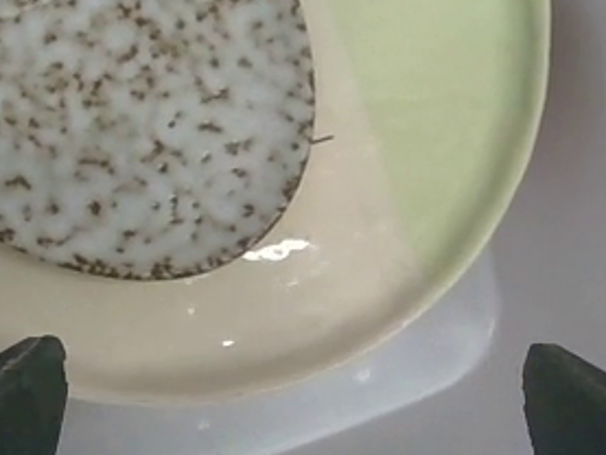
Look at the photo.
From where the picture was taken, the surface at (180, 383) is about 216 mm away.
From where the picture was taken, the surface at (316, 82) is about 235 mm away.
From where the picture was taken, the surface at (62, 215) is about 215 mm away.
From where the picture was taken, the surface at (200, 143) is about 224 mm away.
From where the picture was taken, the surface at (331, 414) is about 303 mm away.
